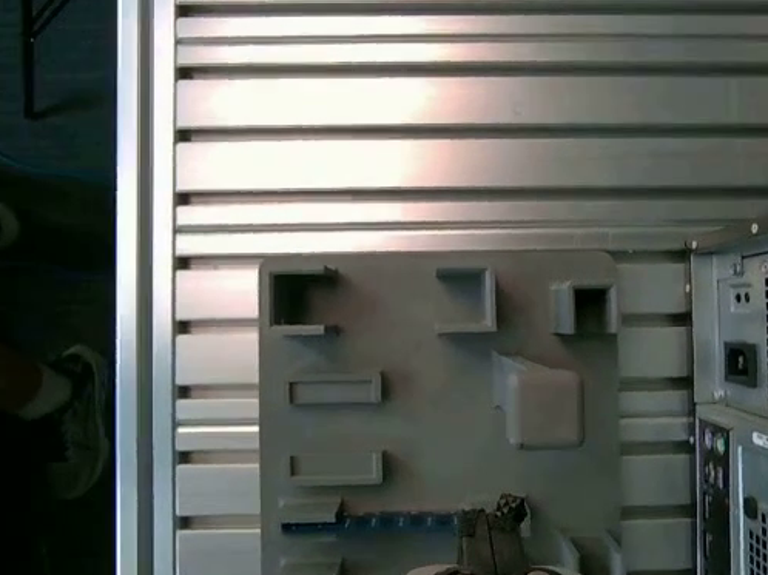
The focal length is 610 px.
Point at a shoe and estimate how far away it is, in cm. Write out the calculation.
Pixel: (74, 470)
Opposite edges: (74, 347), (77, 497)
Span in pixels = √((77 - 74)² + (497 - 347)²) = 150 px
True span ≈ 28.3 cm
Distance = focal length × true span / span in pixels = 610 × 28.3 / 150 = 115.1 cm
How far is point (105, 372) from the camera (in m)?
1.156
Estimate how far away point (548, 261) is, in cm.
37.5
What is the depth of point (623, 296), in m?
0.380
